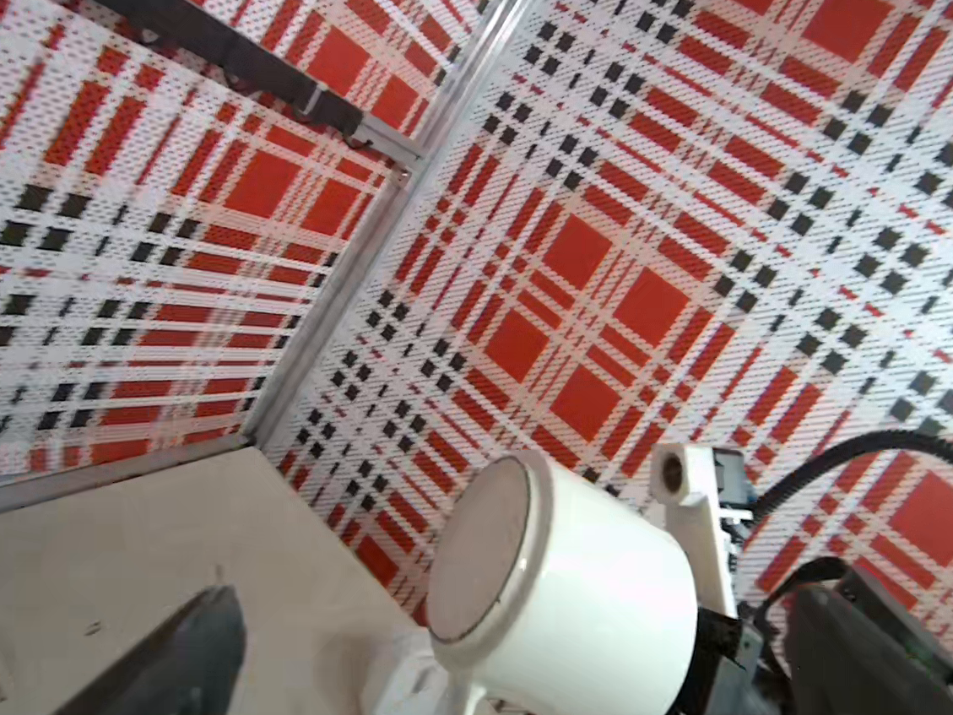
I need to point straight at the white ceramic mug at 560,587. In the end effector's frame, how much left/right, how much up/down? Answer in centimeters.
1.7 centimeters to the right; 8.3 centimeters down
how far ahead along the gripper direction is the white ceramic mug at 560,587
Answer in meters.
~0.069 meters
